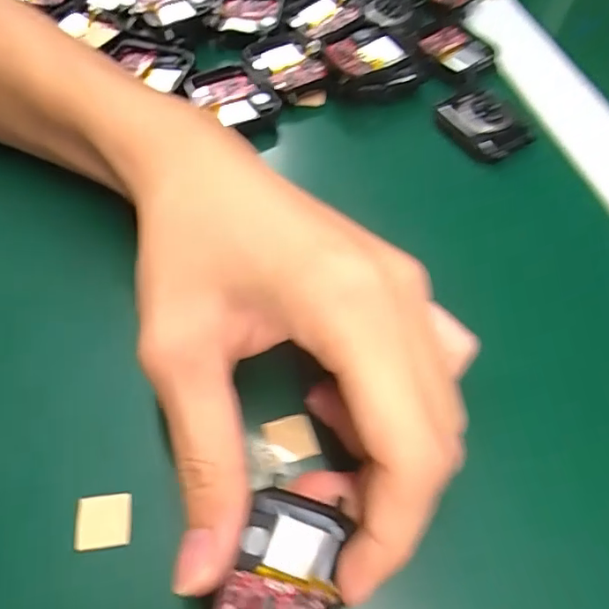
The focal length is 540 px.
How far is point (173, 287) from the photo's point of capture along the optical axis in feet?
0.53

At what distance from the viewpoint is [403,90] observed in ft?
0.92

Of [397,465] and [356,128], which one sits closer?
[397,465]

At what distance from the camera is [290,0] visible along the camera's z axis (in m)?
0.31

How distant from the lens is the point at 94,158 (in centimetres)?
20.0

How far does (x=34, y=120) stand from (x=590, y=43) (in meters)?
0.99

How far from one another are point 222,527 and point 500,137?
219 millimetres

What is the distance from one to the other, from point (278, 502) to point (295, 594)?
0.084 ft

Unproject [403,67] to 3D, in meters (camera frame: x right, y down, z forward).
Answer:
(0.050, -0.121, 0.275)

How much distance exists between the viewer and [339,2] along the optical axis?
0.31 meters

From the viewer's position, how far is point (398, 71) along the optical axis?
27.5 cm

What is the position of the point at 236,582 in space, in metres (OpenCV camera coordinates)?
(-0.019, 0.076, 0.149)

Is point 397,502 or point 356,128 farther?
point 356,128

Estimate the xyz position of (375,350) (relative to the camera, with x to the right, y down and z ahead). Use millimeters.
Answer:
(18, 11, 136)

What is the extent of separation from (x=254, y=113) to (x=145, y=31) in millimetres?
81

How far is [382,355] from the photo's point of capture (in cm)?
13.5

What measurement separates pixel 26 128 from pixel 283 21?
0.527ft

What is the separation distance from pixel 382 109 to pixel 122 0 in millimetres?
161

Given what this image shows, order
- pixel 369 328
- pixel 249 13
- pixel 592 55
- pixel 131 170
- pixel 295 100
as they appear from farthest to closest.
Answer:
pixel 592 55
pixel 249 13
pixel 295 100
pixel 131 170
pixel 369 328

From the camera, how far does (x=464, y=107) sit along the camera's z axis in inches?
10.79

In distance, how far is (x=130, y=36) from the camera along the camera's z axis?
28.3cm

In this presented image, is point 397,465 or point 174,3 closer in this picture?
point 397,465

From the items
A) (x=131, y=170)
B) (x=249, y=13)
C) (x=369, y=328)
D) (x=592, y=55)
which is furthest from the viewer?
(x=592, y=55)
